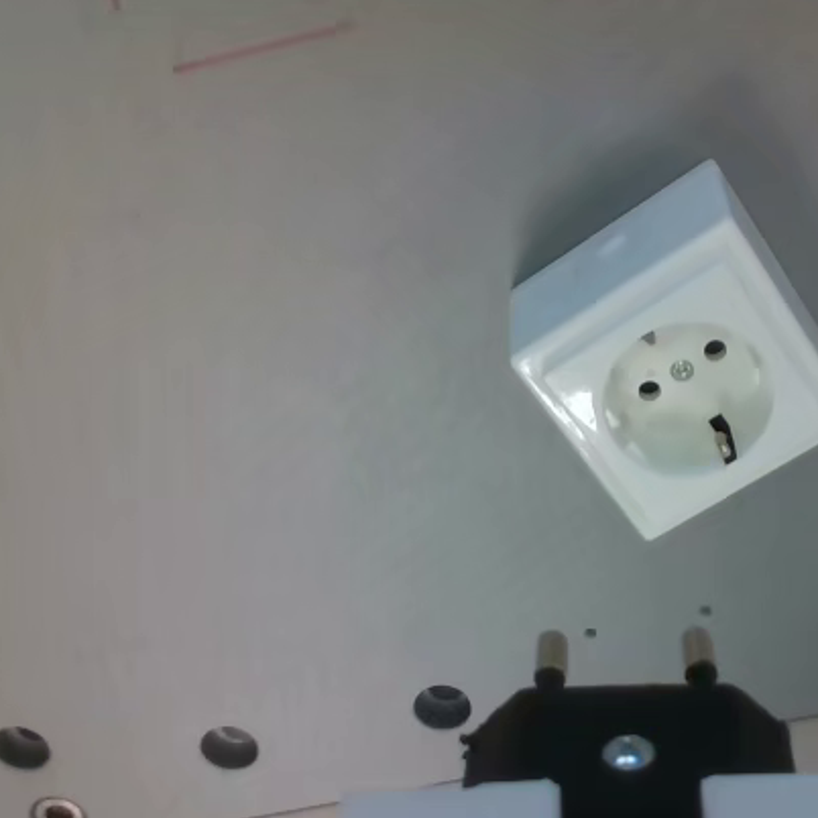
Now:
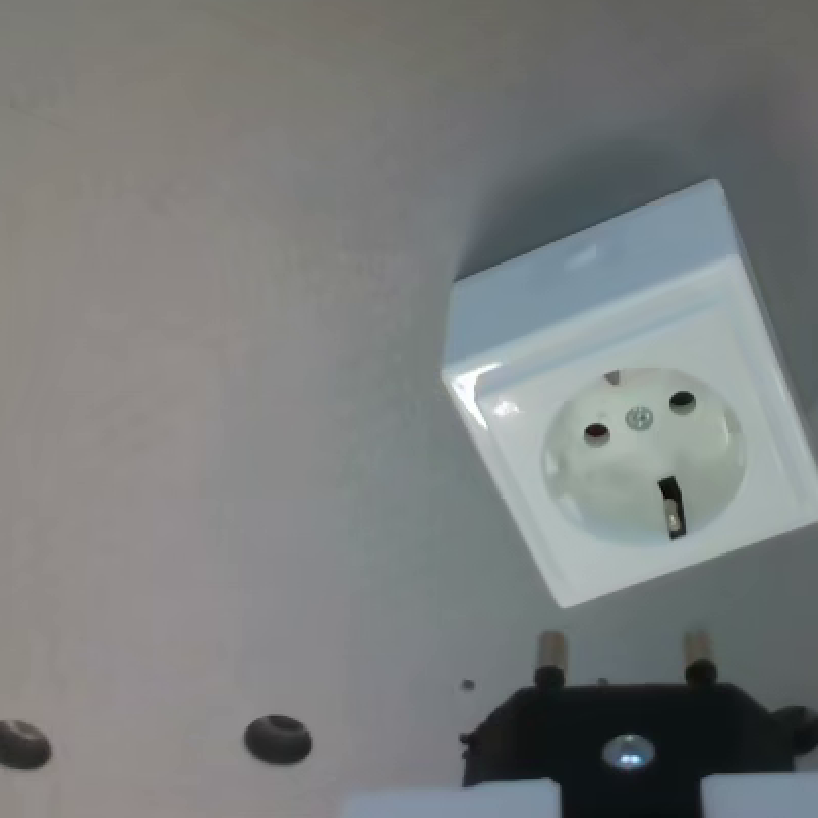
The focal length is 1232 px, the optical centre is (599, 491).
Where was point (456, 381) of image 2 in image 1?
[525, 367]
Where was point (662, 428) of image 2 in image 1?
[702, 375]
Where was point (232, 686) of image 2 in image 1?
[395, 667]
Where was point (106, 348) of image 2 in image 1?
[245, 401]
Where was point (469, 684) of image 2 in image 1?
[591, 632]
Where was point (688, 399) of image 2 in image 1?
[720, 347]
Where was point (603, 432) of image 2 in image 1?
[654, 387]
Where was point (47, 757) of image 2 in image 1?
[256, 755]
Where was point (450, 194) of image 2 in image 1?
[494, 218]
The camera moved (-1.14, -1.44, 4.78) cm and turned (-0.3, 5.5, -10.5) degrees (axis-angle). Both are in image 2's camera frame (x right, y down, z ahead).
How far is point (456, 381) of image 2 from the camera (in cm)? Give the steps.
In image 1: (525, 367)
Lens distortion: small
Without the rotation = (525, 367) rotated by (0.3, -5.5, 10.5) degrees = (431, 337)
Shift in y = 337 - 381 = -44 px
Pixels from centre = 337 - 491 = -154 px
Depth = (focal length · move down - pixels from centre · move ahead) / shift = (1232 · (-1.44) - (-154) · 4.78) / (-44) = (-1774.08 - (-736.12)) / (-44) = -1037.96 / (-44) = 23.6 cm
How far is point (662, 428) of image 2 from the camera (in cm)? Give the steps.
In image 1: (702, 375)
Lens distortion: small
Without the rotation = (702, 375) rotated by (0.3, -5.5, 10.5) degrees = (604, 379)
Shift in x = 604 - 662 = -58 px
Pixels from centre = 604 - 599 = 5 px
Depth = (focal length · move right - pixels from centre · move ahead) / shift = (1232 · (-1.14) - 5 · 4.78) / (-58) = (-1404.48 - 23.9) / (-58) = -1428.38 / (-58) = 24.6 cm
